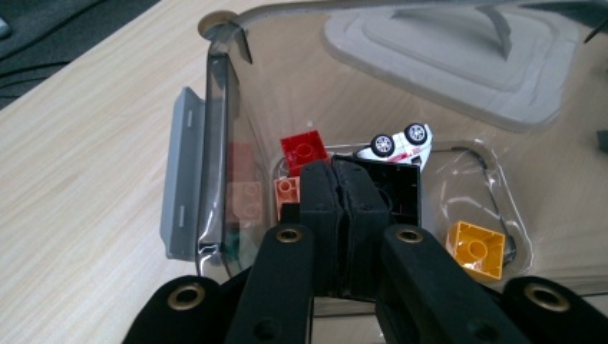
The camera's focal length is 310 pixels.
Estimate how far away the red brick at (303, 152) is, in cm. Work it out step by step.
Physical span ≈ 3.3 cm
Edge pixels: (284, 159), (324, 146)
Span in the image = √((324 − 284)² + (159 − 146)²) = 42 px
Distance = focal length × physical span / span in the image = 310 × 3.3 / 42 = 24.4 cm
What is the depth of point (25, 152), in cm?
27.7
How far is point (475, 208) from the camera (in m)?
0.254
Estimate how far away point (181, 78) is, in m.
0.313
